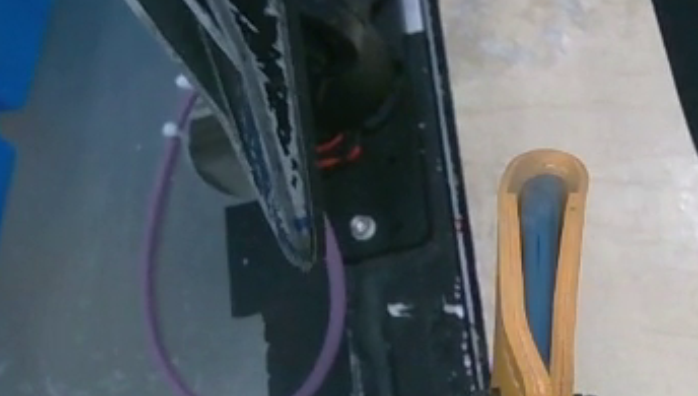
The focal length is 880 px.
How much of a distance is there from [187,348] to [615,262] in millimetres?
236

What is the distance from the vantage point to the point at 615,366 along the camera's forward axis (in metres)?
0.412

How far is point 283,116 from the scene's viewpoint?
0.146 meters

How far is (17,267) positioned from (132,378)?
112 mm

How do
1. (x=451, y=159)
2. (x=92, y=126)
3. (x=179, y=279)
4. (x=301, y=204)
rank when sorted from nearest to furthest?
(x=301, y=204)
(x=451, y=159)
(x=179, y=279)
(x=92, y=126)

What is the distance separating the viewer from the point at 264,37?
5.47 inches

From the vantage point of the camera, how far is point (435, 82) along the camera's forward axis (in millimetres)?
514

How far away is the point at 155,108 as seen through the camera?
0.575m

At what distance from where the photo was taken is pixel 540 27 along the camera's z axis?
49.7cm

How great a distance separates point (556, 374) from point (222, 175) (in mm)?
425

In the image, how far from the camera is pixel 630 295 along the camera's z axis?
1.385ft

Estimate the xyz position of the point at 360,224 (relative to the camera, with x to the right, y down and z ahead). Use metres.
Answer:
(0.008, 0.014, 0.478)

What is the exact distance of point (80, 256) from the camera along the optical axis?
1.822 ft

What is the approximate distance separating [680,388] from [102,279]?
0.331 metres

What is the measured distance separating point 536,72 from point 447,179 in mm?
78

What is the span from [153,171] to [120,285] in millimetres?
70

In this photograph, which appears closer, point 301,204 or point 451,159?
point 301,204

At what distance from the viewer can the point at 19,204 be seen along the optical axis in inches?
23.13

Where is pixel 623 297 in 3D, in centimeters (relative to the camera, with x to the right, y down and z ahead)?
(13.7, 4.9, 42.3)

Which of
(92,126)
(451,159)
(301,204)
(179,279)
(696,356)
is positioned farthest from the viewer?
(92,126)

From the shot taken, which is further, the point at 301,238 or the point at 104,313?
the point at 104,313

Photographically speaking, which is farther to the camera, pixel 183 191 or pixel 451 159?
pixel 183 191

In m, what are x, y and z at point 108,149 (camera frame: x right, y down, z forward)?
(-0.139, -0.028, 0.577)
